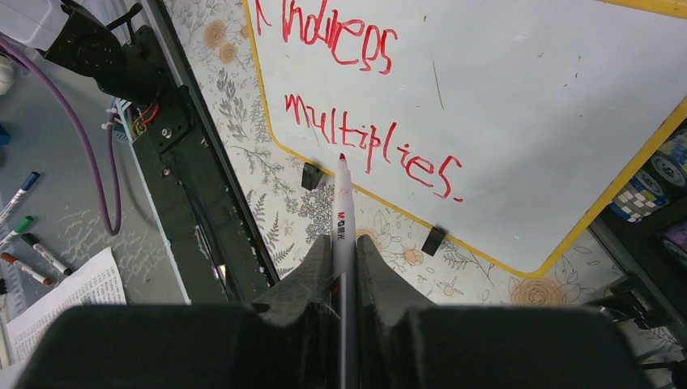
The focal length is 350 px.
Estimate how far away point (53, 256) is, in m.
0.573
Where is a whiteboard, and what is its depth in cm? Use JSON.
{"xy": [526, 121], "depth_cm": 20.8}
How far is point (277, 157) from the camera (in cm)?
42.5
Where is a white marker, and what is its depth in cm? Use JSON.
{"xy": [343, 207], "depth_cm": 14.5}
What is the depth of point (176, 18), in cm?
51.3
